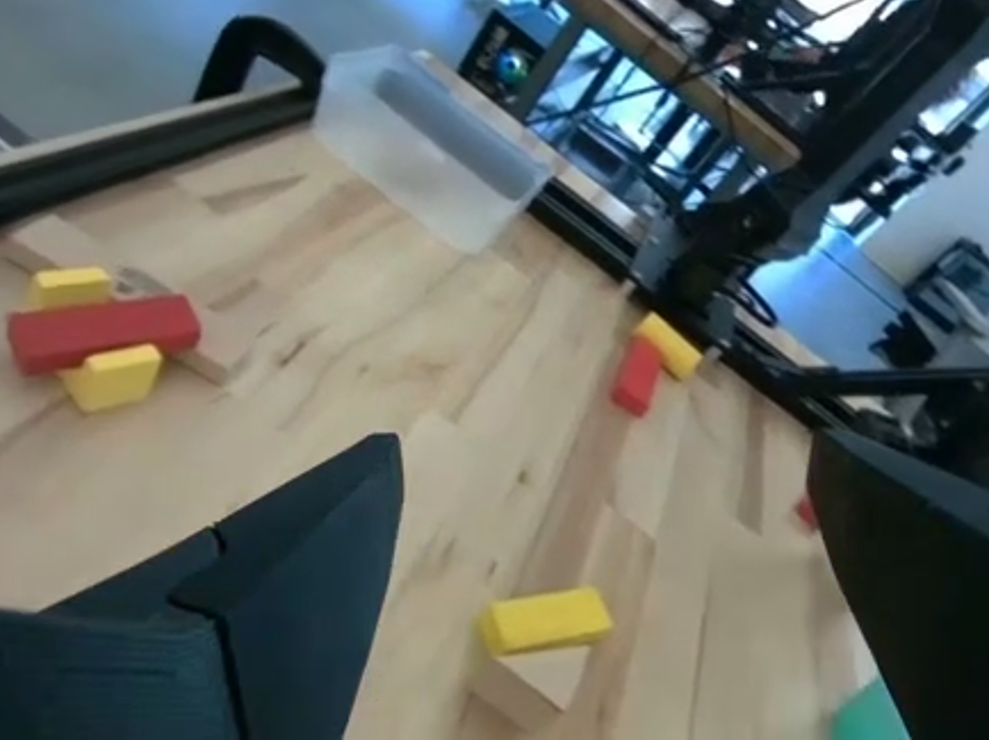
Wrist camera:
Prompt: Are the gripper fingertips closer than 13 centimeters to the yellow block at column 564, row 618?
Options: No | Yes
Response: No

Prompt: Are the gripper fingertips closer than 60 centimeters to the red block at column 67, row 333?
Options: Yes | No
Response: Yes

Prompt: Are the gripper fingertips closer than 10 centimeters to the wood block at column 527, row 684?
Options: No | Yes
Response: No

